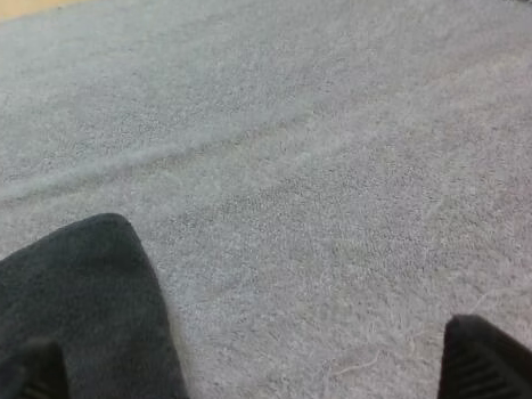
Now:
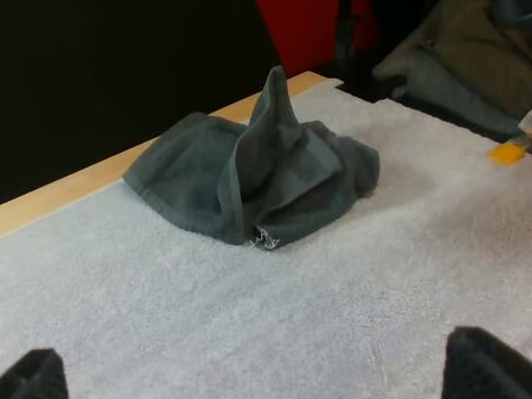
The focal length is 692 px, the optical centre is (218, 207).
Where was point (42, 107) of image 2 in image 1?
out of view
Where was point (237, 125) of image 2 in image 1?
out of view
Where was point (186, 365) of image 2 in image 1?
[423, 110]
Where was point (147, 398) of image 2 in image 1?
[371, 133]
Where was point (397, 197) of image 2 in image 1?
out of view
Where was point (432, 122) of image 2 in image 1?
out of view
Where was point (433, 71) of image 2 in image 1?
out of view
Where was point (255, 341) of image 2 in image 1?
[515, 100]
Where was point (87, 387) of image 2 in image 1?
[305, 110]
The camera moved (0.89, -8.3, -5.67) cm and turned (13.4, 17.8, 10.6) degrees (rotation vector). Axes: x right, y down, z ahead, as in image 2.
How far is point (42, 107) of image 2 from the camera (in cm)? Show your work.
Match in image 1: out of view, so can't triangulate
Estimated depth ≈ 85.5 cm
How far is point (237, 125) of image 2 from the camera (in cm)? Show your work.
Match in image 1: out of view, so can't triangulate
Estimated depth ≈ 76.4 cm
